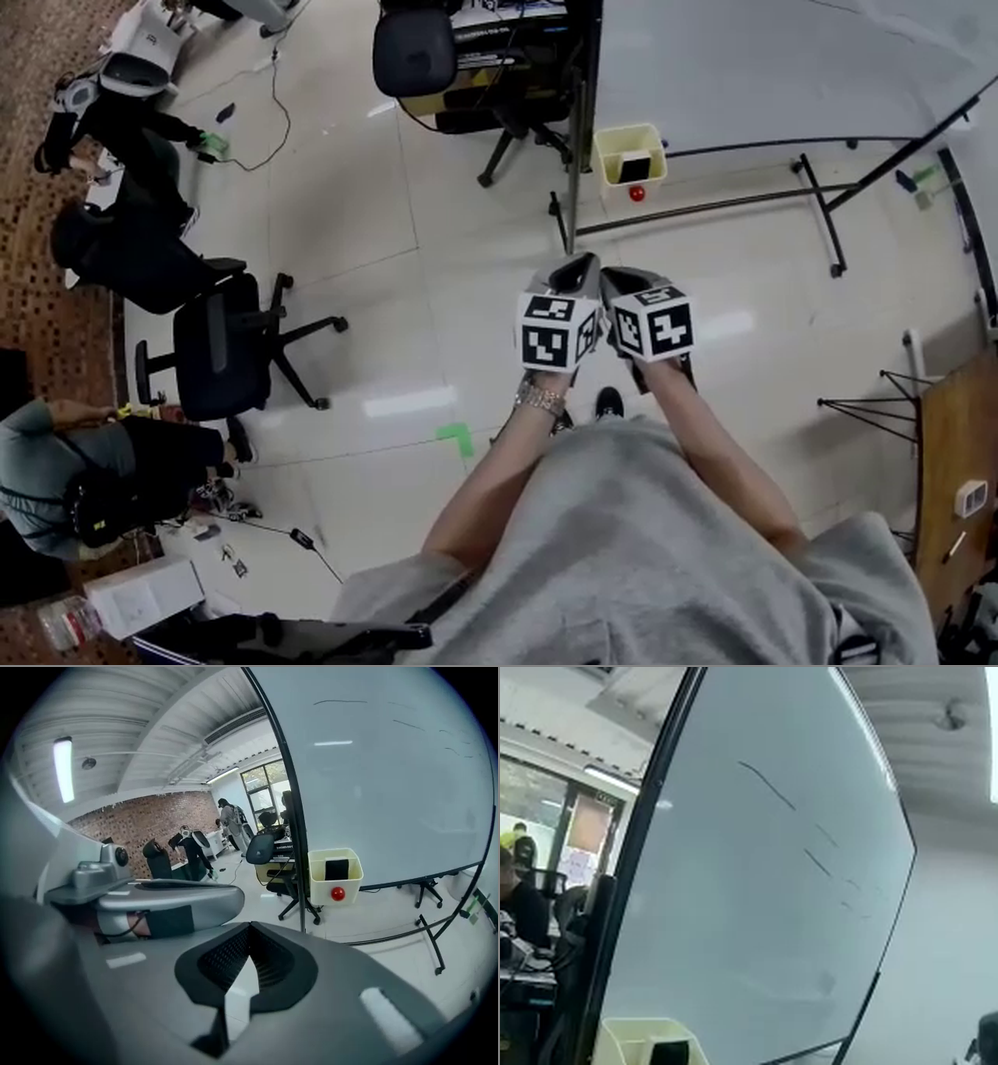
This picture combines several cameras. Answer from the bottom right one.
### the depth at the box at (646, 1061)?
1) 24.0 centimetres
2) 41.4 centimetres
1

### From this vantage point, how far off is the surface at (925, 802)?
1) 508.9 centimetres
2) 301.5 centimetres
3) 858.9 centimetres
2

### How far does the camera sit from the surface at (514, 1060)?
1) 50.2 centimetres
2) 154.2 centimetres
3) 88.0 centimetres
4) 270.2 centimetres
1

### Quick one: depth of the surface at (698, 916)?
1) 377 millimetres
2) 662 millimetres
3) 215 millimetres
1

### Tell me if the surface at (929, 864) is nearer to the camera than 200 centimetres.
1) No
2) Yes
1

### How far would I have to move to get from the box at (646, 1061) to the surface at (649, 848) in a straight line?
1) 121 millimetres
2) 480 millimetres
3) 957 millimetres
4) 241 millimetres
4

